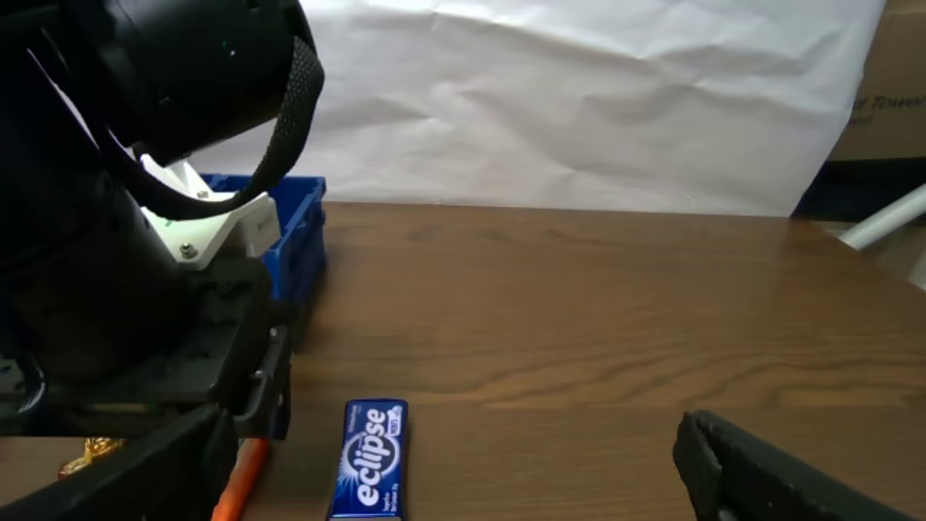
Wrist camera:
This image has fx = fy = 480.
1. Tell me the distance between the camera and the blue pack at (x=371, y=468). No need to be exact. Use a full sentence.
Along the camera's viewing axis, the blue pack at (x=371, y=468) is 26cm out.
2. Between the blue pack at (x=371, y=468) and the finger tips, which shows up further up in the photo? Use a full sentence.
In the photo, the finger tips appear further up.
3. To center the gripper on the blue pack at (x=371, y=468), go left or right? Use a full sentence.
Horizontally, the blue pack at (x=371, y=468) is offset from the gripper to the left.
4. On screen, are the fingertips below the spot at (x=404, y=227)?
Yes.
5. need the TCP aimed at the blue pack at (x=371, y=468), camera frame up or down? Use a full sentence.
Aiming the end effector at the blue pack at (x=371, y=468) requires, in the camera image, a move down.
